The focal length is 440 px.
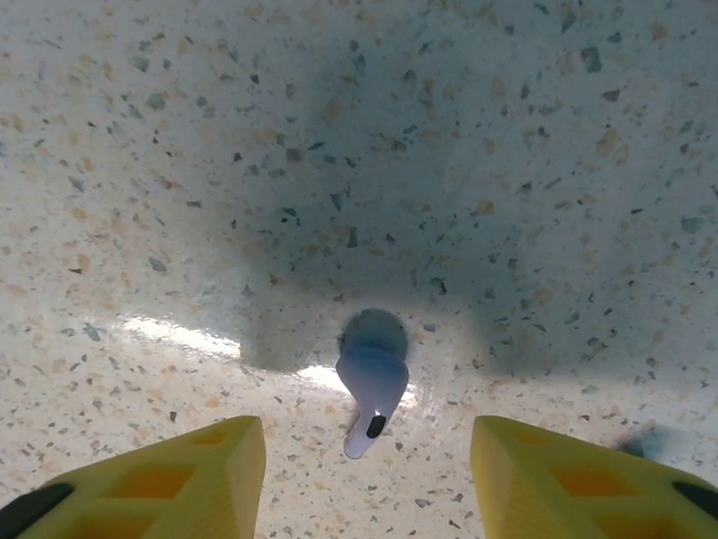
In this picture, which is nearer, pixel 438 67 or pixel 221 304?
pixel 438 67

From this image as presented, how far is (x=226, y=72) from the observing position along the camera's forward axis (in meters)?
0.084

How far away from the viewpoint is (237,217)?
0.094 m

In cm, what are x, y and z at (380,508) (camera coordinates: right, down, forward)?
(0.6, 6.5, 12.2)

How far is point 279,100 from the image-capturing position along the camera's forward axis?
8.6cm

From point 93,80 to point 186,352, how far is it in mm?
62

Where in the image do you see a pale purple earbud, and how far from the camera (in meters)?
(370, 387), 0.094 meters

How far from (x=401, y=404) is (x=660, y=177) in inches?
2.97

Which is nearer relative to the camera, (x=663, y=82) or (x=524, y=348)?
(x=663, y=82)

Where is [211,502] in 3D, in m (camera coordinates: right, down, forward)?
(-0.022, 0.034, 0.065)

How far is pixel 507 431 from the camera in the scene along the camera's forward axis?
0.264 ft

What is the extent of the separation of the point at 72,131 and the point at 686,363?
14.5 cm

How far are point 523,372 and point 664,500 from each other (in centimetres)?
4.6

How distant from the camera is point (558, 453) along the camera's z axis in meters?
0.072

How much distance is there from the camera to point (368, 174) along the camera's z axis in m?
0.090

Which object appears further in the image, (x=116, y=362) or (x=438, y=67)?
(x=116, y=362)

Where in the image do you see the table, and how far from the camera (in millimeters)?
(168, 168), 91 millimeters

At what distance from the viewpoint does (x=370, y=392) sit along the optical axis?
9.4cm

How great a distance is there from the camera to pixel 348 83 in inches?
3.30
